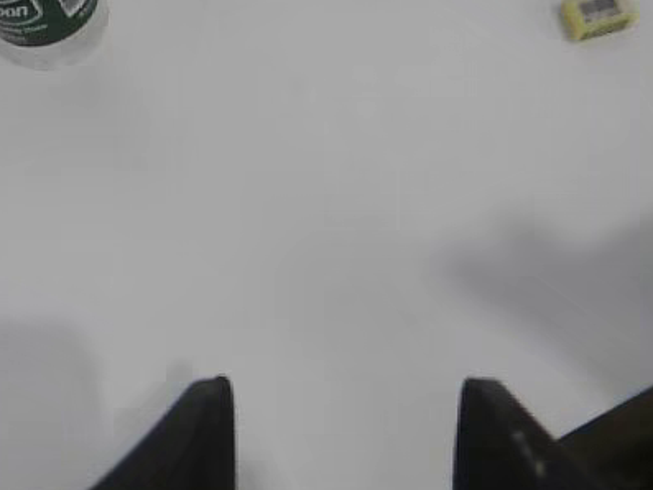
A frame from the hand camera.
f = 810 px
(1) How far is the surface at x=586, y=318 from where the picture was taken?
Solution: Roughly 36.4 cm.
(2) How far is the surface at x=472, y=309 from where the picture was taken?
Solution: Roughly 36.7 cm.
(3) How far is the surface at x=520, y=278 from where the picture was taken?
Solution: Roughly 37.1 cm.
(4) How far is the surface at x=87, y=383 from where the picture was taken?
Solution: Roughly 36.0 cm.
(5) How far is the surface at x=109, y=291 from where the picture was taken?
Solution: Roughly 37.4 cm.
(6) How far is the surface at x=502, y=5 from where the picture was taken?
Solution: Roughly 42.0 cm.
